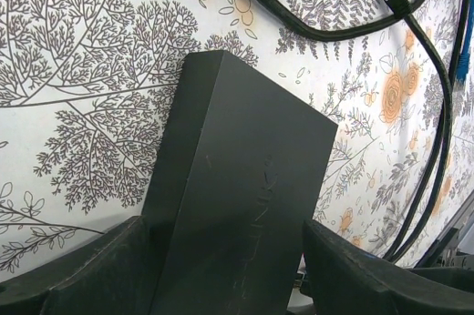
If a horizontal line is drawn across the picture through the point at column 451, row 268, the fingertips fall above it.
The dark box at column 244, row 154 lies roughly 3 centimeters from the fingertips.
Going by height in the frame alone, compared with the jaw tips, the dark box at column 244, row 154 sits higher.
